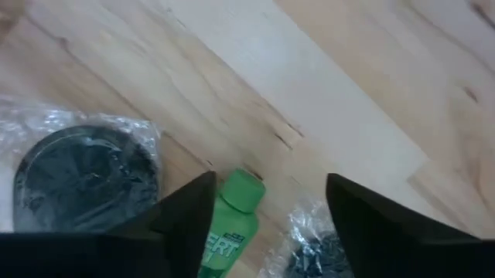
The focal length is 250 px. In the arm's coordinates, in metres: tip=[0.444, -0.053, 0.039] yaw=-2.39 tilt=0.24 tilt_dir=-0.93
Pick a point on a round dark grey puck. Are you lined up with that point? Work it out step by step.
Round dark grey puck: at (87, 181)
Going straight down, the gripper lands at: (262, 161)
Error right in the picture: about -0.101 m
Error up in the picture: about -0.008 m
Picture right, in the arm's axes = (cos(yaw), sin(yaw)) = (cos(-2.39), sin(-2.39)) = (-0.731, -0.683)
Picture up, in the arm's axes = (-sin(yaw), cos(yaw)) = (0.683, -0.731)
Move = error right * picture right + error up * picture up = -0.101 * (-0.731, -0.683) + (-0.008) * (0.683, -0.731) = (0.068, 0.075) m
New position = tip + move = (0.444, -0.053) + (0.068, 0.075) = (0.512, 0.022) m
Length of the move = sqrt(0.068^2 + 0.075^2) = 0.101 m
Lined up (within 0.02 m)? 0.101 >= 0.02, so no
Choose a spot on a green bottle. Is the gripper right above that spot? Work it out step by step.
Green bottle: at (234, 222)
Going straight down, the gripper lands at: (262, 161)
Error right in the picture: about -0.017 m
Error up in the picture: about -0.028 m
Picture right, in the arm's axes = (cos(yaw), sin(yaw)) = (cos(-2.39), sin(-2.39)) = (-0.731, -0.683)
Picture up, in the arm's axes = (-sin(yaw), cos(yaw)) = (0.683, -0.731)
Move = error right * picture right + error up * picture up = -0.017 * (-0.731, -0.683) + (-0.028) * (0.683, -0.731) = (-0.007, 0.032) m
New position = tip + move = (0.444, -0.053) + (-0.007, 0.032) = (0.437, -0.021) m
Length of the move = sqrt((-0.007)^2 + 0.032^2) = 0.033 m
Lined up (within 0.02 m)? 0.033 >= 0.02, so no
